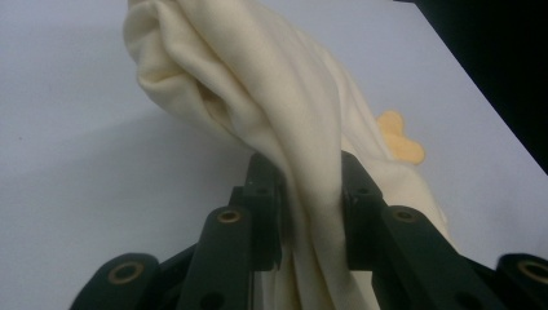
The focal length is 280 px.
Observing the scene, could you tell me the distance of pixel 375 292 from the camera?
3.04 inches

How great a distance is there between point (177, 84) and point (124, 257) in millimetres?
54

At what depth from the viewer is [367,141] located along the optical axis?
0.585 ft

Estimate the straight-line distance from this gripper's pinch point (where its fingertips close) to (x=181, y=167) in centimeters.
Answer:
6.7

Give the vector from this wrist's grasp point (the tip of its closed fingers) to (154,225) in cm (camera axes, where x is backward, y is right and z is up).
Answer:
(-1.6, -6.5, -2.5)

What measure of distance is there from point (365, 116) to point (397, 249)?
5.83 inches

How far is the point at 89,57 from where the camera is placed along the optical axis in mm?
149

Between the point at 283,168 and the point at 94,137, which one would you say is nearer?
the point at 283,168

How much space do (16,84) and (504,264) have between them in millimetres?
189

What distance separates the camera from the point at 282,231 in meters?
0.09

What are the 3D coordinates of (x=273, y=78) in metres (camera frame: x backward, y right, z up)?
(-0.083, 0.000, 0.023)

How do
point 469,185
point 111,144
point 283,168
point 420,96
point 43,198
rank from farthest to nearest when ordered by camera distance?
1. point 420,96
2. point 469,185
3. point 111,144
4. point 43,198
5. point 283,168

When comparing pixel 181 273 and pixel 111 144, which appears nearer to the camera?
pixel 181 273

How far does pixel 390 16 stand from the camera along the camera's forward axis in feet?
1.17

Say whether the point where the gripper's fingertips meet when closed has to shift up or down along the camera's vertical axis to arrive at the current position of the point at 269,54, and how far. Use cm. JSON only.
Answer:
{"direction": "up", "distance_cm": 3.7}

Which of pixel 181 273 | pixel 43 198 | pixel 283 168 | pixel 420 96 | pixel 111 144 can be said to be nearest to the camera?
pixel 181 273

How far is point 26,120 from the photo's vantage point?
12.3 centimetres

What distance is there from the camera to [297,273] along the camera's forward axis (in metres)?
0.09

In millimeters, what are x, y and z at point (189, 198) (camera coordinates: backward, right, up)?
(-143, -43, -22)

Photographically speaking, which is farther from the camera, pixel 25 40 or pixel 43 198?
pixel 25 40

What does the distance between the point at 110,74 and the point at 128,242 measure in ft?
0.29

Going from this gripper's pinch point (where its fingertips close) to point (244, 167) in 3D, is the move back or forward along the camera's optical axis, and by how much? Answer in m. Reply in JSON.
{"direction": "forward", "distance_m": 0.052}

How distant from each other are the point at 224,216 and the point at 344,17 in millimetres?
290

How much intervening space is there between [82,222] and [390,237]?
0.12m

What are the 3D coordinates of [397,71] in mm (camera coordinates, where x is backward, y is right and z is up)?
(-303, 133, 90)

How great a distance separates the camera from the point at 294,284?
0.09 meters

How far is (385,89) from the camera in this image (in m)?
0.28
